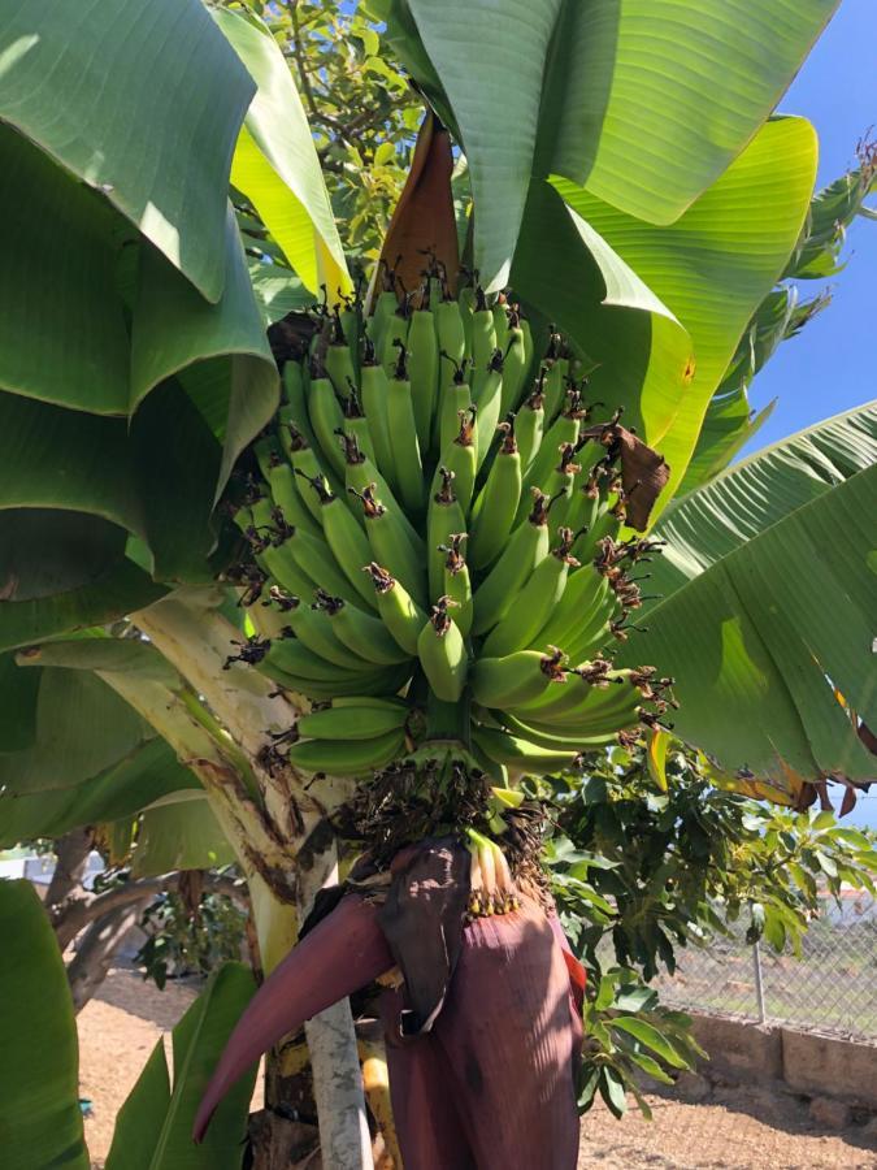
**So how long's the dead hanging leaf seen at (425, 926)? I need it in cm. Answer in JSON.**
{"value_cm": 16}

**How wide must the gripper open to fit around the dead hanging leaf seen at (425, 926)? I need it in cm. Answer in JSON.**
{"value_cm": 7}

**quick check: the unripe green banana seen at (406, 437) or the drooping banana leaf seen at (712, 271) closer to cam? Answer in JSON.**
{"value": "unripe green banana"}

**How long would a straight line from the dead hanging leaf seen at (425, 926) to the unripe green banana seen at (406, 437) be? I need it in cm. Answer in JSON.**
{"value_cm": 48}

